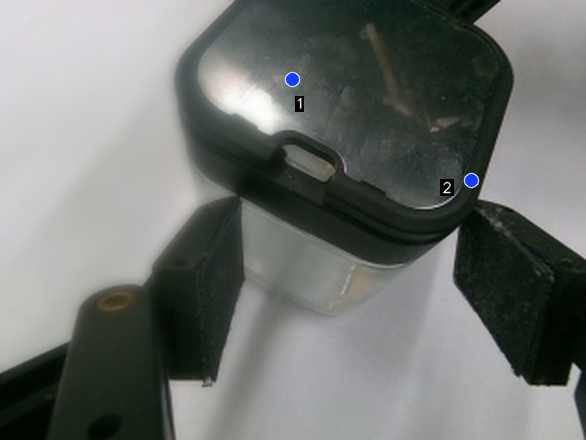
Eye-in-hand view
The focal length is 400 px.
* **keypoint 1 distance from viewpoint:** 10.1 centimeters
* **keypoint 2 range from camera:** 9.2 centimeters
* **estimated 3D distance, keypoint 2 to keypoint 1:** 5.1 centimeters
